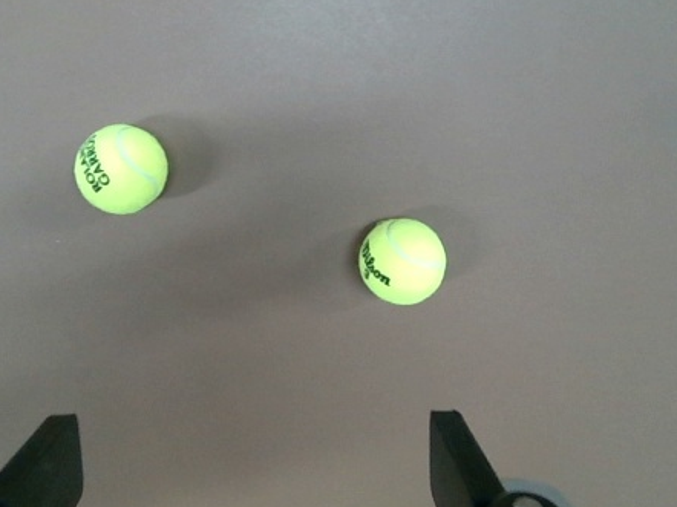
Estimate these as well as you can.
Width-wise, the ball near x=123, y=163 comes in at 6.7 cm.
